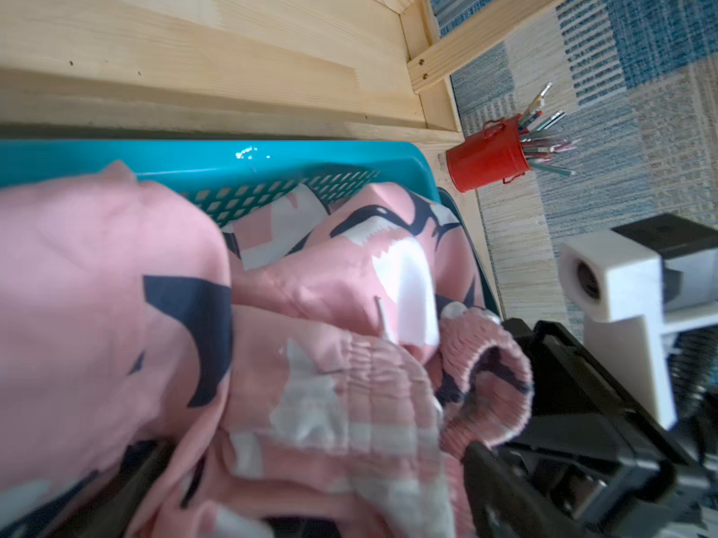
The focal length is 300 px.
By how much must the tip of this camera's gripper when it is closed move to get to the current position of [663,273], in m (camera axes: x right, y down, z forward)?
(0.134, -0.047, 0.044)

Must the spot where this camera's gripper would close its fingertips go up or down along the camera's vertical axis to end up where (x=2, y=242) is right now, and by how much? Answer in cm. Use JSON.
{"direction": "up", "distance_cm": 5.3}

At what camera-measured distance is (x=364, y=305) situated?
110mm

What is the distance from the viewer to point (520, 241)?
0.610 metres

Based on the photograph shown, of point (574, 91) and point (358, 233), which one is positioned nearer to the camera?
point (358, 233)

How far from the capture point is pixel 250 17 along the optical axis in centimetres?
24.0

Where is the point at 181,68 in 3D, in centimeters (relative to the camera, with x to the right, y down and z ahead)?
(-12.4, -13.1, 19.3)

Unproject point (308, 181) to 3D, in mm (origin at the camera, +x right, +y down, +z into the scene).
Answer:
(-30, -47, 169)

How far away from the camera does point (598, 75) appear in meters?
0.507

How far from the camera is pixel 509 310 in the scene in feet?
2.102

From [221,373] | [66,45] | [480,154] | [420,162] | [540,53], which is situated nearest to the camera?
[221,373]

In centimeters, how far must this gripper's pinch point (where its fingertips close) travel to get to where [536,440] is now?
11.4

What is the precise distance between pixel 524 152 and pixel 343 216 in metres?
0.428

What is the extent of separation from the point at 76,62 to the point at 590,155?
2.156 feet

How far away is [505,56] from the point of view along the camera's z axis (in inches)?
22.33

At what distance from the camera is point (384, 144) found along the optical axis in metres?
0.205

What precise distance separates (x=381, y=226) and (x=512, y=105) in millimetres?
582

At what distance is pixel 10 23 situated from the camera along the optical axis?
129 millimetres

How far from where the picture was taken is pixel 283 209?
0.154 meters

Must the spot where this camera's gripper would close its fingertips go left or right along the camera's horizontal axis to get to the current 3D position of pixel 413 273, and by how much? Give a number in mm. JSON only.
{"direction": "right", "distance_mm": 32}

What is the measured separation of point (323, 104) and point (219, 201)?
0.675 ft

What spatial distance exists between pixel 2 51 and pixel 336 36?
0.284 metres

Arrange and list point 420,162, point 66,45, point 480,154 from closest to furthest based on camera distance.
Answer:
point 66,45 → point 420,162 → point 480,154

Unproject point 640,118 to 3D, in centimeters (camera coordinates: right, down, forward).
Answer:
(41.2, -21.0, 49.6)

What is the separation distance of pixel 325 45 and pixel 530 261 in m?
0.504

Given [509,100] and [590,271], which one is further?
[509,100]
